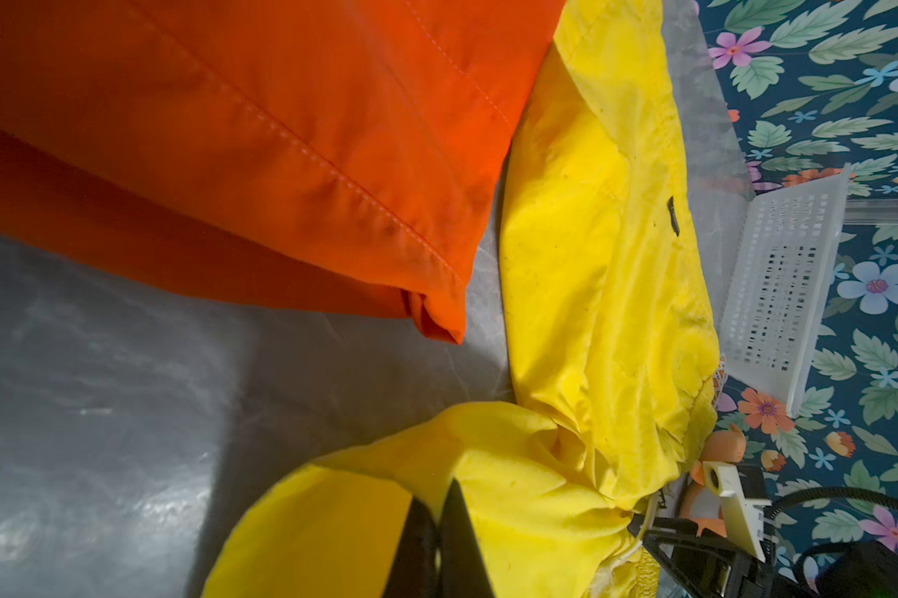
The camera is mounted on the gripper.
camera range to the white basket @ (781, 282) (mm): 525
